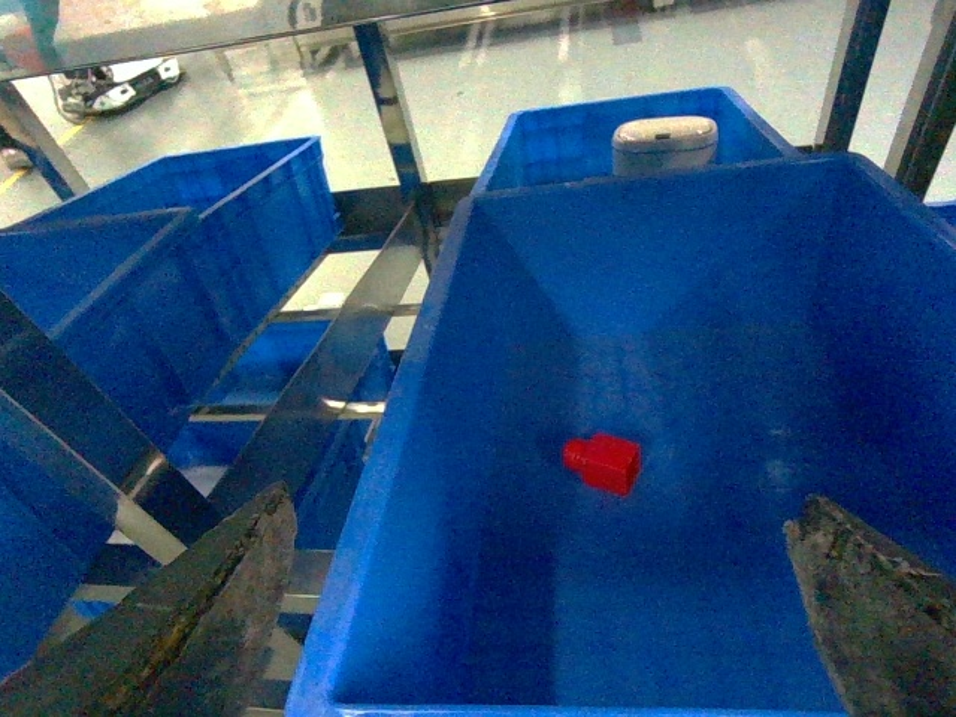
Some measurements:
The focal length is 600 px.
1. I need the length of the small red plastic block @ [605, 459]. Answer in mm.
61 mm or so.
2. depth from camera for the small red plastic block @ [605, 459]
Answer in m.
Depth: 0.462 m.
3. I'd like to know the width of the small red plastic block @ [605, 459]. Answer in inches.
About 1.7 in.
